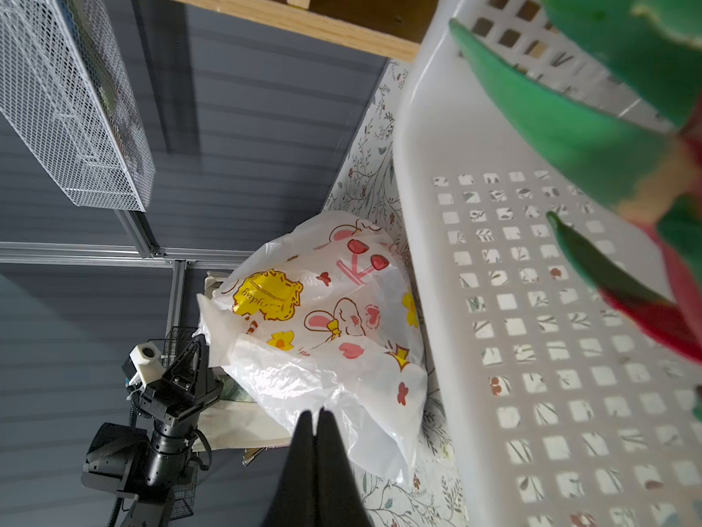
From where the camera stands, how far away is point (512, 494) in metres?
0.11

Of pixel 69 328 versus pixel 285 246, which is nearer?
pixel 285 246

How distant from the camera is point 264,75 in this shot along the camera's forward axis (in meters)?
0.45

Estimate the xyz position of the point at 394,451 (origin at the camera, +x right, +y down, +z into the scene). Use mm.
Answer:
(35, 154, 273)

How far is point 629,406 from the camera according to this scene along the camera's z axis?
12.5 cm

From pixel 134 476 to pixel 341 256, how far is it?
417 millimetres

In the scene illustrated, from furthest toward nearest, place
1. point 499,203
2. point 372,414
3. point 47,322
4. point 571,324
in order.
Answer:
point 47,322 > point 372,414 > point 499,203 > point 571,324

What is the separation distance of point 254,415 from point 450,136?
1.582 ft

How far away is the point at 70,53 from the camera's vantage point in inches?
10.03

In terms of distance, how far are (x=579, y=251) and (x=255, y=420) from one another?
50.9 cm

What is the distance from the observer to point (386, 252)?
1.085 ft

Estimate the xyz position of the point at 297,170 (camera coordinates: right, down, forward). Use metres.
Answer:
(-0.122, -0.193, 0.651)

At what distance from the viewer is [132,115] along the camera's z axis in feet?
1.33

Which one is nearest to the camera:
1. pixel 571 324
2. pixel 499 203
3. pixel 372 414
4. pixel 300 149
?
pixel 571 324

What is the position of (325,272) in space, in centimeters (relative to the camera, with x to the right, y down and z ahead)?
(-2.8, 0.8, 29.9)

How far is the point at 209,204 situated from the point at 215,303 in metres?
0.51

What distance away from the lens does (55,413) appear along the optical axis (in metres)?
0.67

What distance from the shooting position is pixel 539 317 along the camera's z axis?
0.14 m

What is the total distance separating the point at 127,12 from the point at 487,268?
19.51 inches

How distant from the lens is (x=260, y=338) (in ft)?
0.85

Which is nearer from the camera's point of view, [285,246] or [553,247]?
[553,247]

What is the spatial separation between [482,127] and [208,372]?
432 millimetres

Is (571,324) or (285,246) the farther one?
(285,246)
